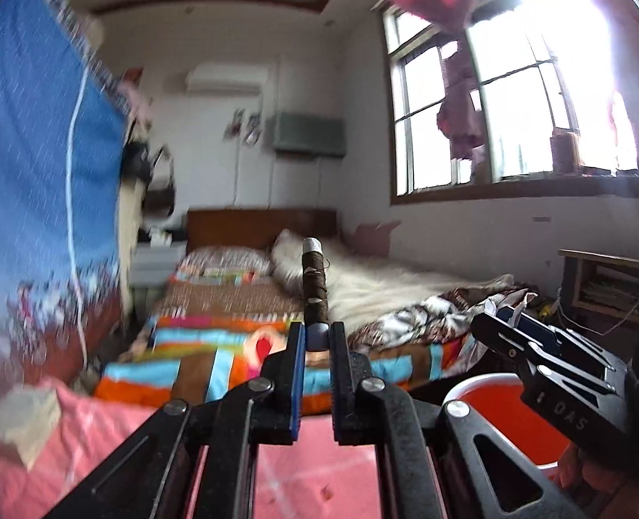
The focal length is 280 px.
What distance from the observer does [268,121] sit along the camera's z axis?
2461 millimetres

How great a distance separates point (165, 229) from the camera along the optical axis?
7.014ft

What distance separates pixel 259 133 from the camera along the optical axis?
2447mm

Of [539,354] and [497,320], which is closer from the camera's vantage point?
[539,354]

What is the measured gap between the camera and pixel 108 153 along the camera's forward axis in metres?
1.127

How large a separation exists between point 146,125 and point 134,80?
0.742 meters

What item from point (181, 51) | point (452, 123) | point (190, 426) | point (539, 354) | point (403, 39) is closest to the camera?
point (190, 426)

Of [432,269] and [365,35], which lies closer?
[432,269]

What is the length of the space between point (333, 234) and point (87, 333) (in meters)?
2.286

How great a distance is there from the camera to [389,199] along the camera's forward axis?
2018 mm

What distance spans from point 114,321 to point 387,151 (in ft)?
7.373

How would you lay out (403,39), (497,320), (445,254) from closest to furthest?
(497,320), (445,254), (403,39)

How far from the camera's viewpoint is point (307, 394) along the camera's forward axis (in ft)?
1.855

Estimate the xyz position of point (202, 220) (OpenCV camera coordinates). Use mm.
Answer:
(-1036, -354, 2265)

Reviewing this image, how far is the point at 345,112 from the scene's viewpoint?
2611 millimetres

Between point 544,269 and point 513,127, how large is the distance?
2.362ft

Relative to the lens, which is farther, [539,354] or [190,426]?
[539,354]

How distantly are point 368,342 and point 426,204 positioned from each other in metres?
1.217

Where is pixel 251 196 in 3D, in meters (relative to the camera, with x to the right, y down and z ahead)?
(-0.643, -0.594, 2.492)

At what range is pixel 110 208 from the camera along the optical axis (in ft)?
4.143

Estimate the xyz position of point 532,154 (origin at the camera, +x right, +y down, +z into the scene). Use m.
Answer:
(1.005, -0.498, 0.932)

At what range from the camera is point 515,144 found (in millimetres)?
1016

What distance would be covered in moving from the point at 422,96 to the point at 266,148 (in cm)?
153.0
